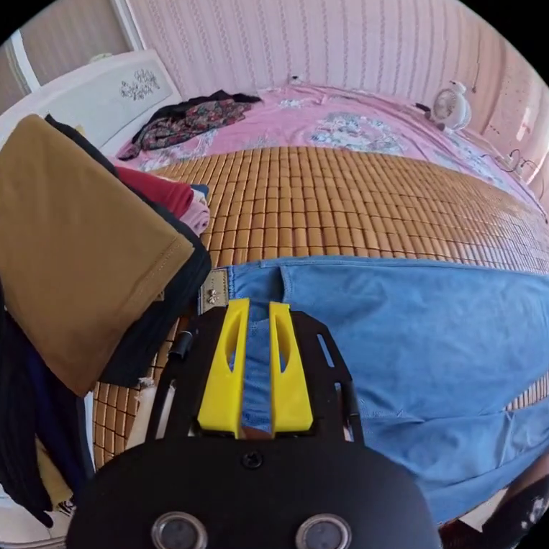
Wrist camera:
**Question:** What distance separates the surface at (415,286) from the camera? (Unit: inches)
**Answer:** 11.6 inches

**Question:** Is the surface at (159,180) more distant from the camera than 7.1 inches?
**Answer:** Yep

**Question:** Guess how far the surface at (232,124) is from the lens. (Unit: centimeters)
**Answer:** 70.9 centimeters

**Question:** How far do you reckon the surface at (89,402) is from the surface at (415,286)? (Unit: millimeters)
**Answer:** 606 millimeters

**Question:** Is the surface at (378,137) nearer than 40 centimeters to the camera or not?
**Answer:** Nope

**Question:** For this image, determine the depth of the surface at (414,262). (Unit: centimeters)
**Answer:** 32.1 centimeters

